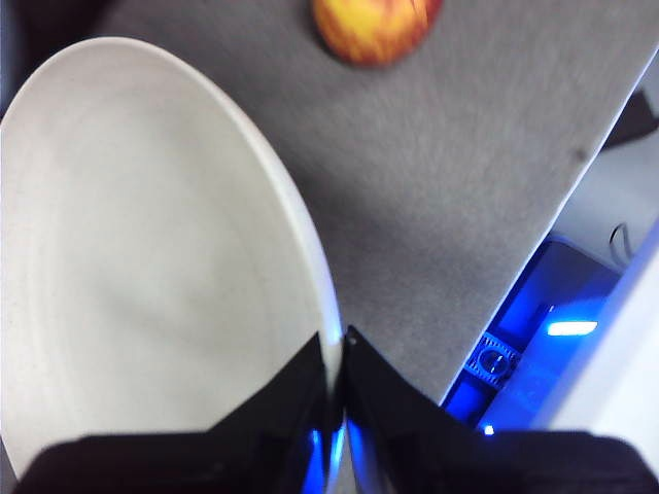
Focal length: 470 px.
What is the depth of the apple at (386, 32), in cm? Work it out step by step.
Real size ≈ 5.6 cm
Edge pixels: (320, 32), (426, 32)
Size in the image = 426 - 320 = 106 px
Distance from the camera = focal length * real size / size in the image = 470 * 5.6 / 106 = 24.8 cm
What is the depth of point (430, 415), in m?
0.08
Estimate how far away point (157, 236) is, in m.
0.18
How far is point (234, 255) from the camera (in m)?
0.16
